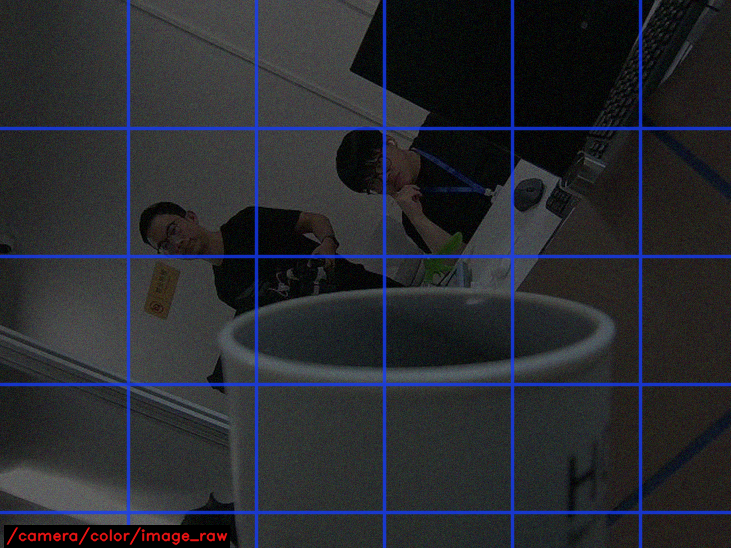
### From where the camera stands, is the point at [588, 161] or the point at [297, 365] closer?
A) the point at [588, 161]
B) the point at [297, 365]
B

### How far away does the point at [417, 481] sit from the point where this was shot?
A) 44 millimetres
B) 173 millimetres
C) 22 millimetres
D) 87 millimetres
D

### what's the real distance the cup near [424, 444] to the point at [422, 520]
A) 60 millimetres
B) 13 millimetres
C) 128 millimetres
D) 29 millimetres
B

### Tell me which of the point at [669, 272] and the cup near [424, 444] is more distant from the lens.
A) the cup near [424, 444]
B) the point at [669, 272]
B

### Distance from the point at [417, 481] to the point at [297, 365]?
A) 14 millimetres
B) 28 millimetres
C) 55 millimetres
B

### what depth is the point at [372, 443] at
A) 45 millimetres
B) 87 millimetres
B

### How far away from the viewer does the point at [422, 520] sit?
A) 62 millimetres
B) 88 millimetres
B

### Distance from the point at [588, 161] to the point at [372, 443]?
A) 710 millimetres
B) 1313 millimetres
A

